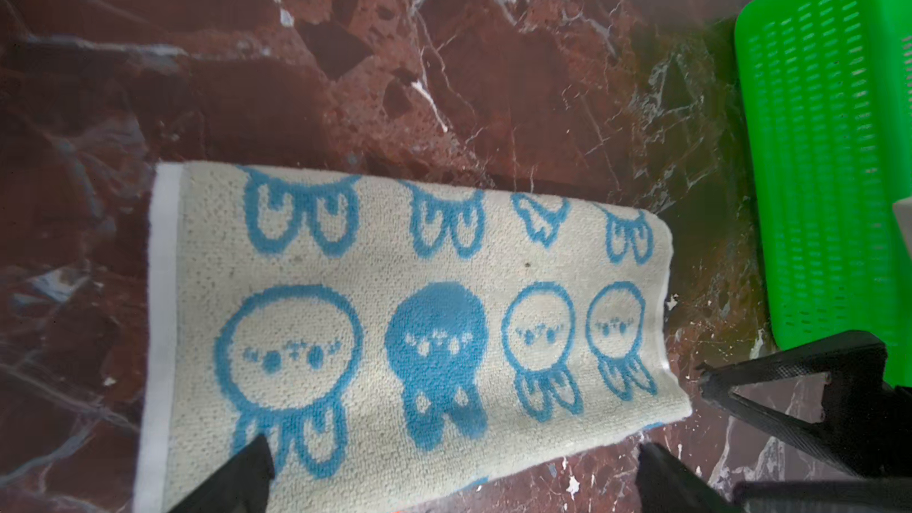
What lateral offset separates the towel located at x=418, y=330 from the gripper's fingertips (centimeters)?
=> 1.3 cm to the left
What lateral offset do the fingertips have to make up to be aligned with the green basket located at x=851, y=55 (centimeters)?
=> 28.4 cm to the right
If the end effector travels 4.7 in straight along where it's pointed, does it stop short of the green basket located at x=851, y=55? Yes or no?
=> yes
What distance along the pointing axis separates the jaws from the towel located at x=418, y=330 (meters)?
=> 0.067 m
